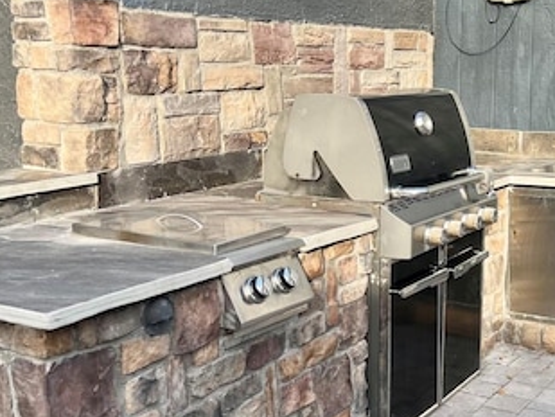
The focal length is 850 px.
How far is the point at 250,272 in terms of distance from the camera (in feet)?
9.14

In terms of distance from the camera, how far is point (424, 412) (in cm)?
379

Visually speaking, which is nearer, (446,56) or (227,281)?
(227,281)

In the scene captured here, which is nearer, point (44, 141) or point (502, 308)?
point (44, 141)

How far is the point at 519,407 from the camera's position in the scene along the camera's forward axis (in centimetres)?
393

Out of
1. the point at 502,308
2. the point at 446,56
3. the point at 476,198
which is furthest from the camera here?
the point at 446,56

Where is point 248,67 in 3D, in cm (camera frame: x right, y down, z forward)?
(-13, -69, 423)

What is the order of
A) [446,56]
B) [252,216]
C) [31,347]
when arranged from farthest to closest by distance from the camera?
[446,56] > [252,216] > [31,347]

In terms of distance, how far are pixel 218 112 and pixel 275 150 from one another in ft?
1.46

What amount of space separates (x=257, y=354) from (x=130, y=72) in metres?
1.39

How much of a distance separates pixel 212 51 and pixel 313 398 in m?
1.72

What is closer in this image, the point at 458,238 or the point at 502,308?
the point at 458,238

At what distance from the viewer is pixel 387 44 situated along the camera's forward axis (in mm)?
5224

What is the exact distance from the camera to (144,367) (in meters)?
2.51

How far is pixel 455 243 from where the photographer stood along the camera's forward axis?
3876mm

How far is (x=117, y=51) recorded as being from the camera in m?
3.59

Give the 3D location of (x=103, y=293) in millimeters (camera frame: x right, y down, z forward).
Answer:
(-453, 225, 2310)

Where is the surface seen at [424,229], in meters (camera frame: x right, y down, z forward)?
(0.60, 0.08, 3.43)

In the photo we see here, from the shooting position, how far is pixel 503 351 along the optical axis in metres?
4.68

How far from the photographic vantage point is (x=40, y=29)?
3487 millimetres

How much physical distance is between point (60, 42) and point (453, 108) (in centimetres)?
182

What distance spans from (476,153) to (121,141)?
269 centimetres

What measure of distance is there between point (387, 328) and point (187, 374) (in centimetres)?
106
